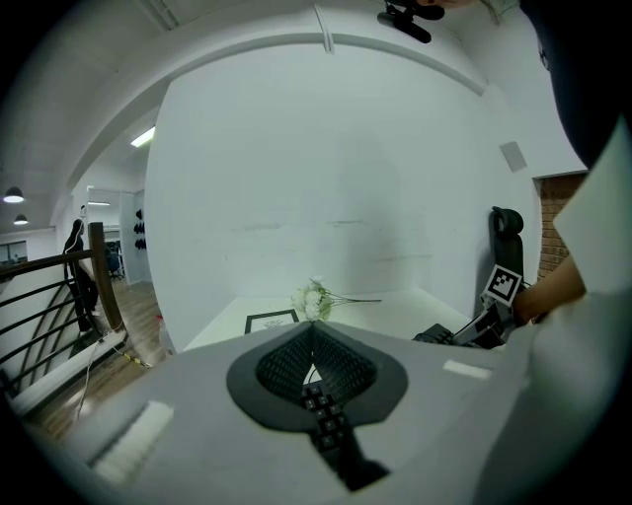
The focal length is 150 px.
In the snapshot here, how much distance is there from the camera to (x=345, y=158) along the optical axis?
0.514 metres

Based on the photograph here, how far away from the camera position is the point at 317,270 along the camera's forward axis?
0.571 meters

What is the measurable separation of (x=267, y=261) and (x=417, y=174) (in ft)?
2.395

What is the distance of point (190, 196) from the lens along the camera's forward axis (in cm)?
52.5

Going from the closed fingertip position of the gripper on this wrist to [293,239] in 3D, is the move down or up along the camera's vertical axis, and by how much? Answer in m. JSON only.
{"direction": "up", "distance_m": 0.096}

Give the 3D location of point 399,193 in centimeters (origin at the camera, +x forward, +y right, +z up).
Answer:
(53.3, 34.8, 23.1)

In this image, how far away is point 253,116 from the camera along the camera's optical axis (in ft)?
1.577

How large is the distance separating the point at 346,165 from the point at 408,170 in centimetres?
27.4

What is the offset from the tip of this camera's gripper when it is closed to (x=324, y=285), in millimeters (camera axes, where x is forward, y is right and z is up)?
(468, 35, -85)

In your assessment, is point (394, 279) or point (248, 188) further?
point (394, 279)

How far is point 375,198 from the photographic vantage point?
53.6 centimetres

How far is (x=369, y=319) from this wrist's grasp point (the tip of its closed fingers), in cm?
37.8

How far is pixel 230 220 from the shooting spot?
1.783 feet

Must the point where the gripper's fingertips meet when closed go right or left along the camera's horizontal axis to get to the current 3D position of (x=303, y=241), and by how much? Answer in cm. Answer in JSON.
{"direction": "left", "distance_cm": 4.5}

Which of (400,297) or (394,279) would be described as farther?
(394,279)

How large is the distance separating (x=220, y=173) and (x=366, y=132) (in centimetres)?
62.3

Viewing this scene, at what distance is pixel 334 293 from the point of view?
0.582 meters

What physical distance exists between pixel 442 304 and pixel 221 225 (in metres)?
0.904

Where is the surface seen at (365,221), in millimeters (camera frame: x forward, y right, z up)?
(547, 201, 112)

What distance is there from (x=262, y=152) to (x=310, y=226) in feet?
1.164

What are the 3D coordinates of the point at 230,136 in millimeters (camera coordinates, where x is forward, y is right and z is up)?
(492, -351, 485)

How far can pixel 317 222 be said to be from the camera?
1.795 ft

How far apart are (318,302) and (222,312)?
13.83 inches

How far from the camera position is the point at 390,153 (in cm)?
51.0
